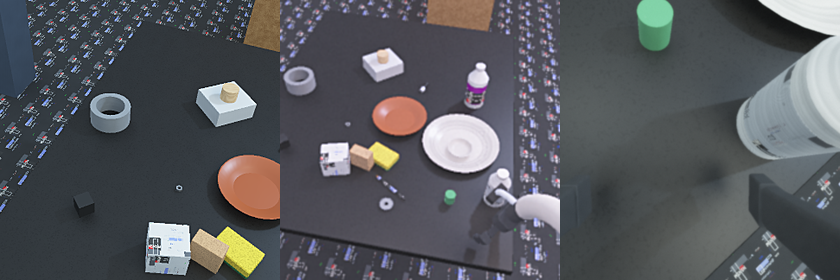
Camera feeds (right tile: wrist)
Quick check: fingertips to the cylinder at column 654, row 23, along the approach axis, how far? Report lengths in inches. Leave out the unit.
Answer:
1.4
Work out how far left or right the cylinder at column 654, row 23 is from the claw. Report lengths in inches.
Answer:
0.5 left
